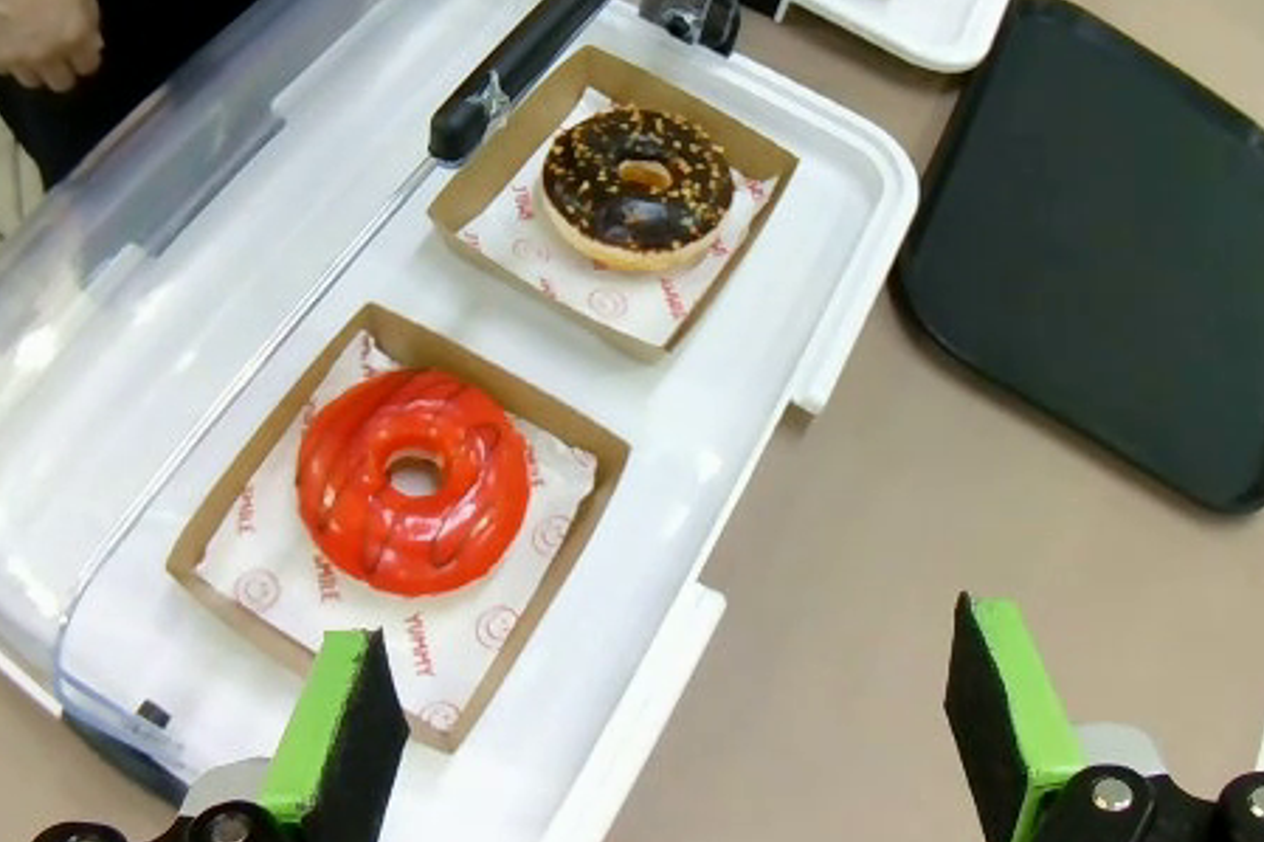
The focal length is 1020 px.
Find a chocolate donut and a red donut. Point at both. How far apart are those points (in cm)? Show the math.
Chocolate donut: at (634, 176), depth ≈ 48.8 cm
Red donut: at (403, 542), depth ≈ 36.9 cm
Gap across the image ≈ 17.7 cm
Depth gap = 48.8 − 36.9 = 11.9 cm
Distance = √(gap across the image² + depth gap²) = √(17.7² + 11.9²) = 21.3 cm
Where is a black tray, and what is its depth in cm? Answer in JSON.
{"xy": [1104, 246], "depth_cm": 55.5}
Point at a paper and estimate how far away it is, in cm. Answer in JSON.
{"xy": [646, 308], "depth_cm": 47.7}
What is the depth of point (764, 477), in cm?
45.0
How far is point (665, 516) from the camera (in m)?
0.427
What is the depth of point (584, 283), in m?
0.478
